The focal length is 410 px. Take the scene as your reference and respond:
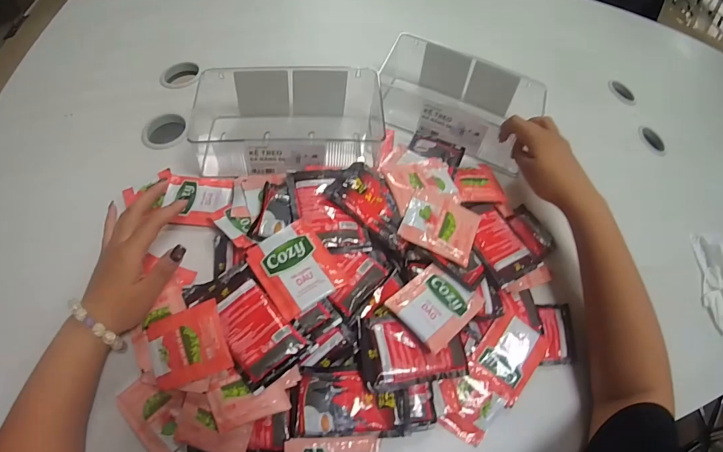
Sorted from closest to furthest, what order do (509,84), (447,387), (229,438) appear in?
(229,438), (447,387), (509,84)

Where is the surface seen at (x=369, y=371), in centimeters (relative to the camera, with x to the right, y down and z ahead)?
(0.9, 12.0, 32.8)

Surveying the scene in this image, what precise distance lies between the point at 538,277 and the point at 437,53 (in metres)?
0.32

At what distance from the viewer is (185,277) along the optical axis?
37.6 cm

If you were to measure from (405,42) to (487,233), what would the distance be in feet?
0.91

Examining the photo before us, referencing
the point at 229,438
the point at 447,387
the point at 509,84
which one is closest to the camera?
the point at 229,438

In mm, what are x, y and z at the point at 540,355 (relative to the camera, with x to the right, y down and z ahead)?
(180, 124, 365)

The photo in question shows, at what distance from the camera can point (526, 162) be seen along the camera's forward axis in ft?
1.35

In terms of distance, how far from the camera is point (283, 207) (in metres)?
0.39

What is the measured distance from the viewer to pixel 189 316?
334 millimetres

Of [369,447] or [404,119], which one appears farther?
[404,119]

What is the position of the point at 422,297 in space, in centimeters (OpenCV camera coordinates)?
(5.5, 6.3, 36.4)

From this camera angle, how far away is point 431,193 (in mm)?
427

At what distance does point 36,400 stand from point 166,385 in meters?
0.12

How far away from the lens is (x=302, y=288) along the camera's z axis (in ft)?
1.14

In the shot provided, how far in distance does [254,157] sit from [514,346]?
1.065 ft

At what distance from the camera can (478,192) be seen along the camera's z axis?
0.45 meters

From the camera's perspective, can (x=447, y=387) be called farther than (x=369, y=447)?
Yes

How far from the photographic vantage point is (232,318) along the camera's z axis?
333 millimetres

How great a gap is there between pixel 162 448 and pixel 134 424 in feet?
0.11

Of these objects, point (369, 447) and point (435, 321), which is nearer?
point (369, 447)

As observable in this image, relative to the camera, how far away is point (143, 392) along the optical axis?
309mm

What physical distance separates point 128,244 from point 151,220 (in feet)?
0.10
